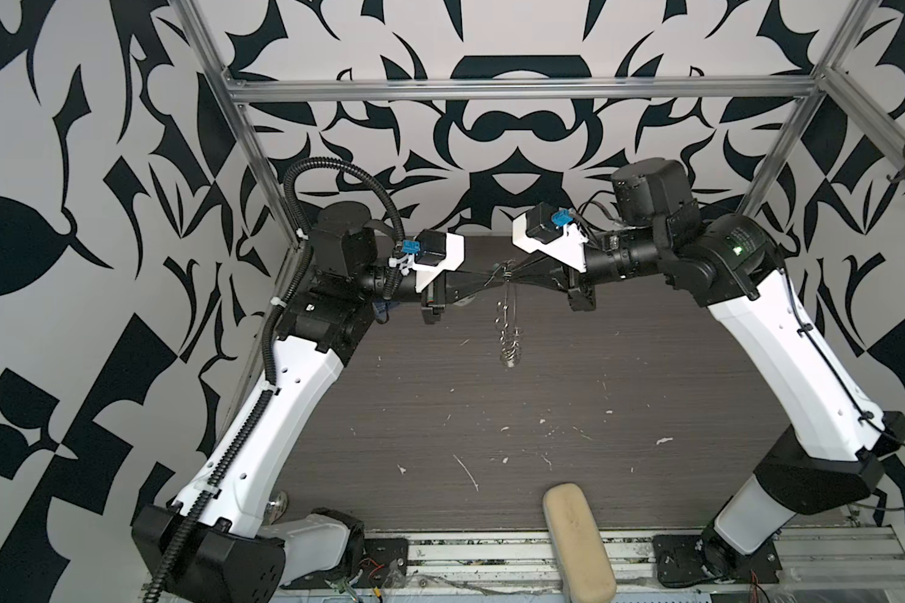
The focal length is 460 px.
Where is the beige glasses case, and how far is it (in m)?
(578, 537), 0.746 m
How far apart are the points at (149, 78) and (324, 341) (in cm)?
61.5
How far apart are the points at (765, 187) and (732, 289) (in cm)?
86.9
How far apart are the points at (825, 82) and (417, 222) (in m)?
0.946
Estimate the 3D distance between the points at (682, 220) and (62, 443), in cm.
80.3
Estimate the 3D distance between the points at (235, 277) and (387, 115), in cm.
47.9
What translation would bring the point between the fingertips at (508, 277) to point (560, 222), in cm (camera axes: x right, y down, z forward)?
4.8, -5.4, -12.0
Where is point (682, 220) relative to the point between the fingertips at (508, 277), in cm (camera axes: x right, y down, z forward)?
17.0, -5.5, -12.4
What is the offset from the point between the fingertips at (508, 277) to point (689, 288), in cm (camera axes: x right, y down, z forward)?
16.7, 1.2, -14.5
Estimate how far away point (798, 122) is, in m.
0.994
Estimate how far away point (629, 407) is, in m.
0.934
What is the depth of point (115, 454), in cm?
70.5
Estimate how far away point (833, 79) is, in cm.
88.7
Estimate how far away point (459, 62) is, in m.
0.922
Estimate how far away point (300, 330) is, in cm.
48.9
